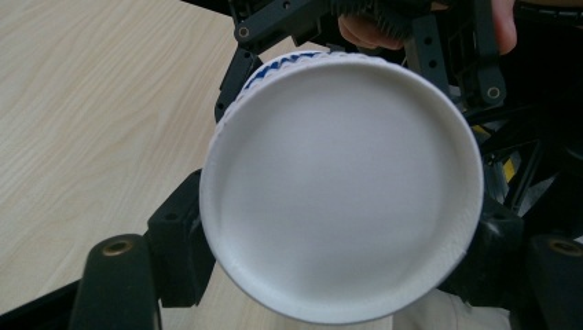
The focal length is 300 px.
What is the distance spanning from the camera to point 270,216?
2.88 inches

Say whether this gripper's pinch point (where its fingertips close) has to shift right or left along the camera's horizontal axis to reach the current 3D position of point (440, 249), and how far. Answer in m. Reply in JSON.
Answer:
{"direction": "right", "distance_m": 0.026}

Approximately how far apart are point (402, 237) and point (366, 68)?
41 mm

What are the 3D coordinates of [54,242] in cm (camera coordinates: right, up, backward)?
(-16.2, -5.3, -20.2)

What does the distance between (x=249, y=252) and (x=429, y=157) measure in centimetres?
4.9

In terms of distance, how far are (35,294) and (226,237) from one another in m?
0.191

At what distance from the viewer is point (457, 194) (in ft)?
0.228

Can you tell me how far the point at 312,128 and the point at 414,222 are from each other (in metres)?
0.033

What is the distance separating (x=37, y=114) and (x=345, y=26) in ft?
0.870

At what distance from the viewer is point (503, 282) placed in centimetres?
7.0

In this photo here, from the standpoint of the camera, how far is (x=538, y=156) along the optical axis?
41.08 inches

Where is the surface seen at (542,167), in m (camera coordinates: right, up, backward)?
(0.893, -0.007, -1.055)

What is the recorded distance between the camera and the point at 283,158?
70 mm

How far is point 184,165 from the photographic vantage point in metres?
0.255

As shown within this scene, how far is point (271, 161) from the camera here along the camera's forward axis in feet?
0.231

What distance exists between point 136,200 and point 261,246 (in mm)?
191

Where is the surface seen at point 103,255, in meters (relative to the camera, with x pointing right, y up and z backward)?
(-0.040, -0.019, -0.064)

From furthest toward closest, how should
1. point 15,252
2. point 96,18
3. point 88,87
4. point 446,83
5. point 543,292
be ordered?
point 96,18 → point 88,87 → point 15,252 → point 446,83 → point 543,292

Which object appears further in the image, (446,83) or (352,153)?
(446,83)

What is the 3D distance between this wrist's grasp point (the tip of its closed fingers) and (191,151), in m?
0.180

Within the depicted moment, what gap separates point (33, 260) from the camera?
0.635ft

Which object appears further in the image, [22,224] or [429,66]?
[22,224]

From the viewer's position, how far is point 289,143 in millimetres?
69

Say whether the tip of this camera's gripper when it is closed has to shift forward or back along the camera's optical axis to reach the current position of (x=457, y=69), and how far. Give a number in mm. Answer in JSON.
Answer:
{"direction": "forward", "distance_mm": 21}

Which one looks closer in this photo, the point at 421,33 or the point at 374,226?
the point at 374,226

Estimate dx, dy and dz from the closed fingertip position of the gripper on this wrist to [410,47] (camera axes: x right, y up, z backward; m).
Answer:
(0.044, 0.061, -0.021)

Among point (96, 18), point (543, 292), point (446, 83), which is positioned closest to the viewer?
point (543, 292)
